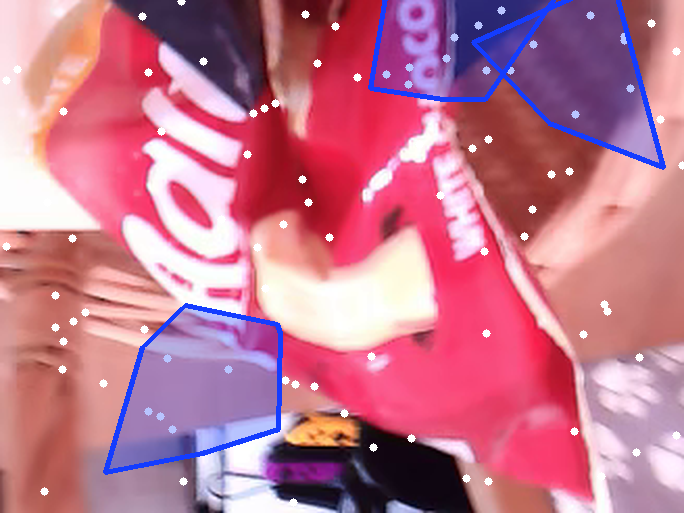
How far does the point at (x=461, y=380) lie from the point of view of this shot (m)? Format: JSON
{"result_m": 0.114}
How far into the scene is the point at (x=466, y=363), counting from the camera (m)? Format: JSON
{"result_m": 0.113}
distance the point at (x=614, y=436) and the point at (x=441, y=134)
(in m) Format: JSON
{"result_m": 0.406}
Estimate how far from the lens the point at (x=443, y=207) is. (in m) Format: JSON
{"result_m": 0.104}
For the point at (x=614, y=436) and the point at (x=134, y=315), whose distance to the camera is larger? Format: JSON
{"result": "point at (x=614, y=436)"}
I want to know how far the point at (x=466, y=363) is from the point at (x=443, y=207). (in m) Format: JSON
{"result_m": 0.021}
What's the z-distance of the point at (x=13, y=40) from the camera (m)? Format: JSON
{"result_m": 0.177}
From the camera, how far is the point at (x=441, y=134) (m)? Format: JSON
{"result_m": 0.099}
